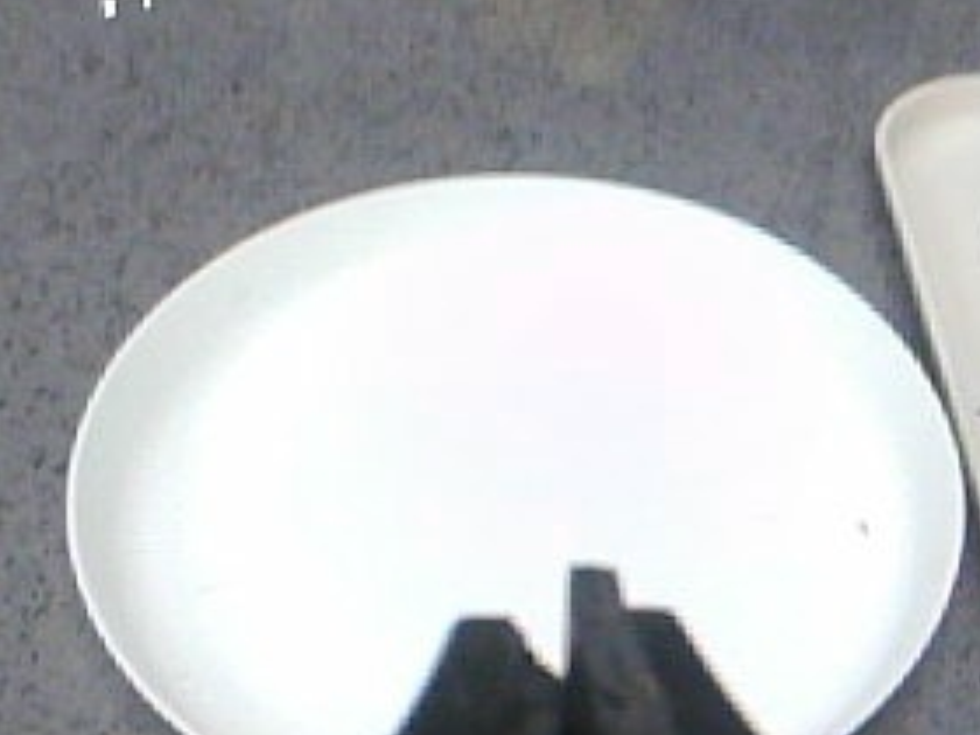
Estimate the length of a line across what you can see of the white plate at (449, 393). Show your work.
True size ≈ 18.3 cm
Opposite edges: (72, 521), (950, 443)
Size in the image = √((950 − 72)² + (521 − 443)²) = 881 px
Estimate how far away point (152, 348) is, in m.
0.385
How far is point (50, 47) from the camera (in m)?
0.503
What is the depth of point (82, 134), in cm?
47.2
